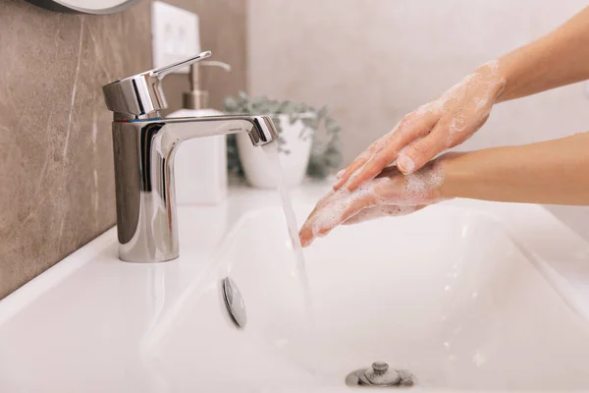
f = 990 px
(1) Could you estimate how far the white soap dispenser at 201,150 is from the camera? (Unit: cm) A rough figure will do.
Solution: 109 cm
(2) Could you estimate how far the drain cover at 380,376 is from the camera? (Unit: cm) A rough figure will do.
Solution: 85 cm
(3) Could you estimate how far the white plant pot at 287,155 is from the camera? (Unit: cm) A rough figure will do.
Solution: 124 cm
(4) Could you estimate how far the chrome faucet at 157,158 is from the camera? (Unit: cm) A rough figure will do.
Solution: 85 cm
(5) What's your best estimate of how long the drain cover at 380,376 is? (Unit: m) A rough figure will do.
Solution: 0.06 m
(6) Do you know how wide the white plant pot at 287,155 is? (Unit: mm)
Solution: 102 mm
